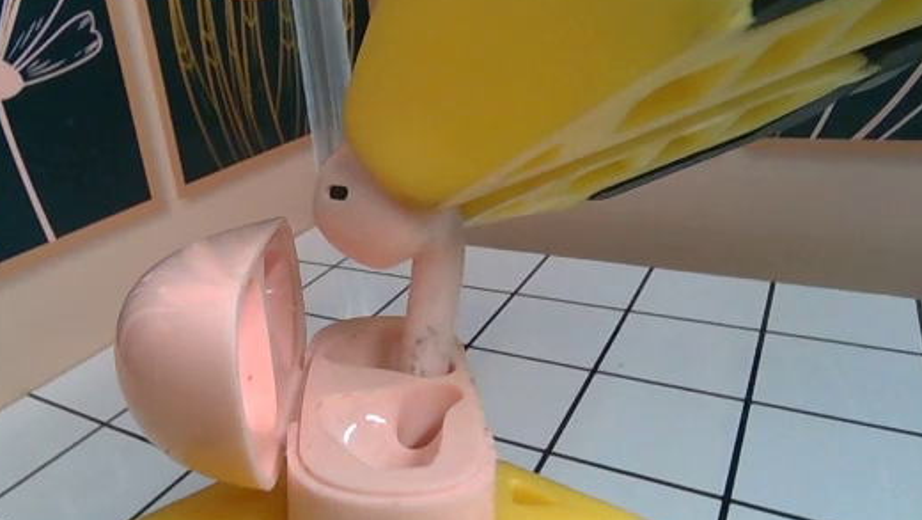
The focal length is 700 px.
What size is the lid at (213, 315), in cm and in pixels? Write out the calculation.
Actual size ≈ 2.8 cm
Edges: (192, 468), (226, 232)
Size in pixels = √((226 - 192)² + (468 - 232)²) = 238 px
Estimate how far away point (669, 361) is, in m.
0.510
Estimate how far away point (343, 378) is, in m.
0.085
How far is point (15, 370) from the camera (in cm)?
55.8
